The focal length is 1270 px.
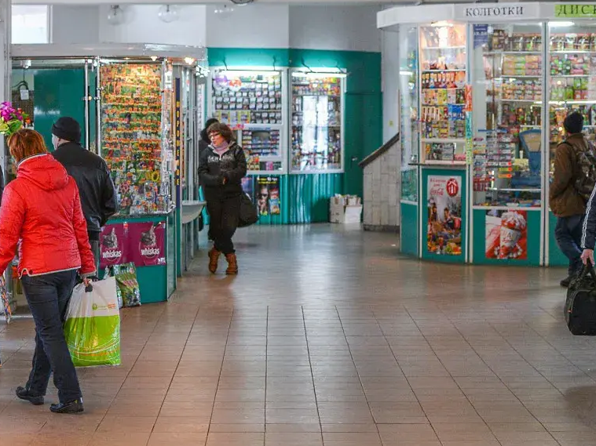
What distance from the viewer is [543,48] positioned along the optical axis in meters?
13.6

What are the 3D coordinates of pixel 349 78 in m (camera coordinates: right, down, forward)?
(0.82, -2.32, 20.47)

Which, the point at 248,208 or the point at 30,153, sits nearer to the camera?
the point at 30,153

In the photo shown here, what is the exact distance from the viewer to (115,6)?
64.7 ft

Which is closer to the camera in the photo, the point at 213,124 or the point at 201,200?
the point at 213,124

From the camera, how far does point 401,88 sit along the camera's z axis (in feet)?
48.2

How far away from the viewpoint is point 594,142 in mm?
13753

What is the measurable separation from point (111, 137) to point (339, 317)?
8.24ft

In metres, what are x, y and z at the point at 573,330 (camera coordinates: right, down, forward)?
(1.67, 0.65, 7.74)

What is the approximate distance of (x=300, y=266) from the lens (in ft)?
45.5

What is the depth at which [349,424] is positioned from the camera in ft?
21.1

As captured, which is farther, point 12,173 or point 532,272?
point 532,272

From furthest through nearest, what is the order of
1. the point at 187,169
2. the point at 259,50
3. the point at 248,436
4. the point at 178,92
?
the point at 259,50 > the point at 187,169 > the point at 178,92 > the point at 248,436

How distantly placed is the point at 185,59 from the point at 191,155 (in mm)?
3978

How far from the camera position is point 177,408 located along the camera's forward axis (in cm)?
677

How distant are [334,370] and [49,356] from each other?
206 cm

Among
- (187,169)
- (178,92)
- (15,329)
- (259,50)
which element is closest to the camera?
(15,329)

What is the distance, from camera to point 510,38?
13.6m

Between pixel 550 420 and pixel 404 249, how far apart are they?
28.2 ft

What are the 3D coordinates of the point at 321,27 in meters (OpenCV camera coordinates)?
(0.37, -3.08, 20.09)

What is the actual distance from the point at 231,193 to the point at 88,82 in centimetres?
273

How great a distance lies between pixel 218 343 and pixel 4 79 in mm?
2866

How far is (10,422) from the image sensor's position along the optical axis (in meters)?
6.44
